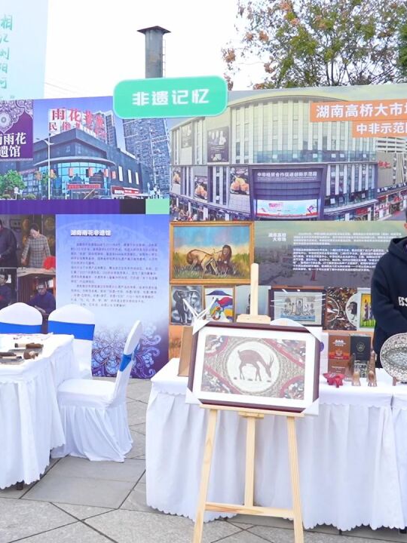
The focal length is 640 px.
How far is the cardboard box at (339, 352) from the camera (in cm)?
303.7
